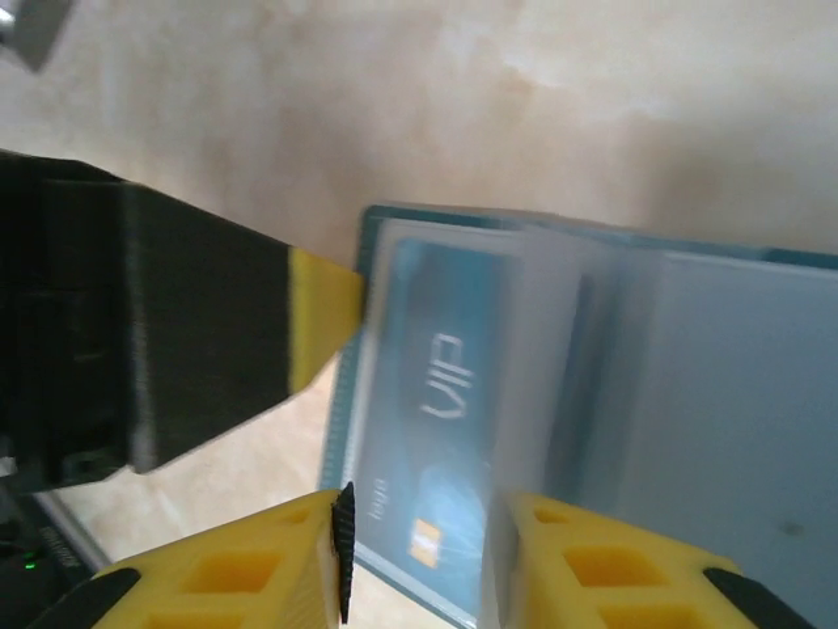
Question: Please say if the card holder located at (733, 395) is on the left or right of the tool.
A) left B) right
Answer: B

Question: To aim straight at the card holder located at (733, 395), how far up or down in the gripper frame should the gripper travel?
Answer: 2.0 centimetres up

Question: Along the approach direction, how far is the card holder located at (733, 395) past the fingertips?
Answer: 0.9 centimetres

